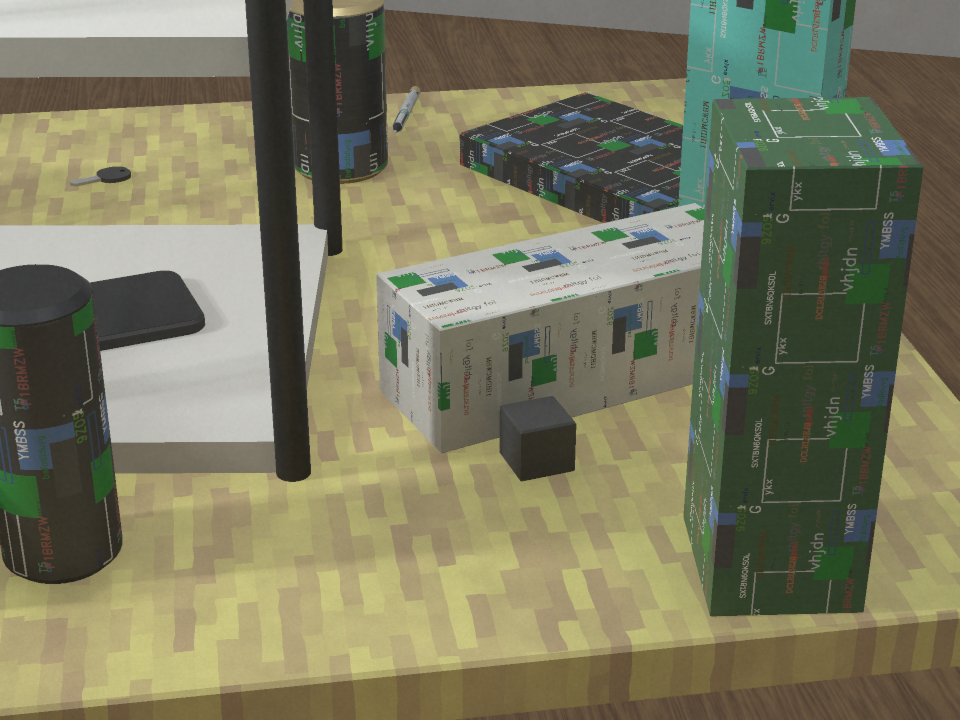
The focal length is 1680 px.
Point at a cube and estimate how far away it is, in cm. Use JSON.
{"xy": [537, 438], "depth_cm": 80.5}
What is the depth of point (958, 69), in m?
3.594
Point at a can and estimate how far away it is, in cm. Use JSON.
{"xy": [352, 88], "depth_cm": 111.3}
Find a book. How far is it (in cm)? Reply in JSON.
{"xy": [583, 156], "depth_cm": 112.8}
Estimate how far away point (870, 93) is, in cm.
345.8
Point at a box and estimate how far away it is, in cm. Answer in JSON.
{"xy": [796, 350], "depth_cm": 66.0}
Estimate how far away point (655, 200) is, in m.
1.062
